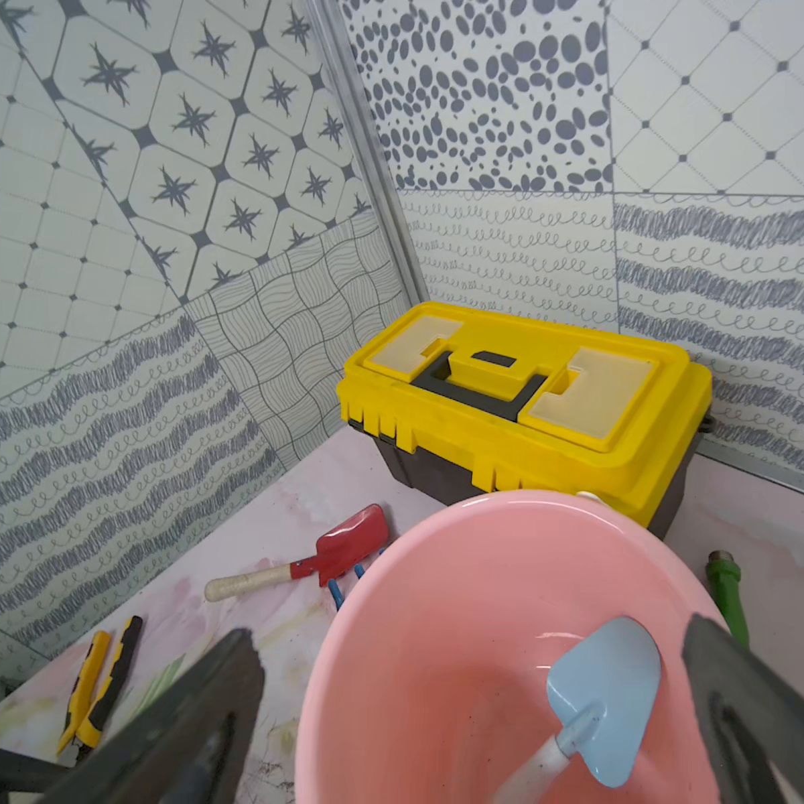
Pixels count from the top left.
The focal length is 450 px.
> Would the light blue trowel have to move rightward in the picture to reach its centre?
No.
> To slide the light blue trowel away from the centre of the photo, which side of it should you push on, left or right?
Left.
